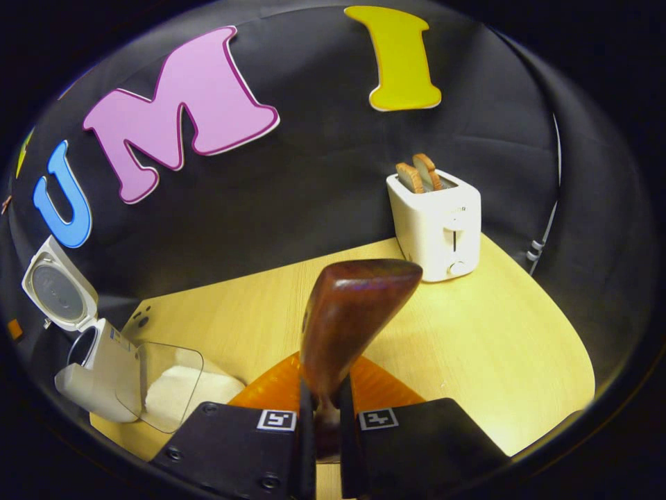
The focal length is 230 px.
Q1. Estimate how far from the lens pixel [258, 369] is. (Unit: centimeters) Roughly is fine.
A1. roughly 30 centimeters

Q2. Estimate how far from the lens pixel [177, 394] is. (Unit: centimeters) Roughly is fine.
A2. roughly 22 centimeters

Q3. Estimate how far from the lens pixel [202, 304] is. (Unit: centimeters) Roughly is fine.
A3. roughly 50 centimeters

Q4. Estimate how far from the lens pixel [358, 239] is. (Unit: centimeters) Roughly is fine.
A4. roughly 52 centimeters

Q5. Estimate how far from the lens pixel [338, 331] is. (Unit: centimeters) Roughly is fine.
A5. roughly 7 centimeters

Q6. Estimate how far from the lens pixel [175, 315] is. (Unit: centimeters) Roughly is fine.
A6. roughly 49 centimeters

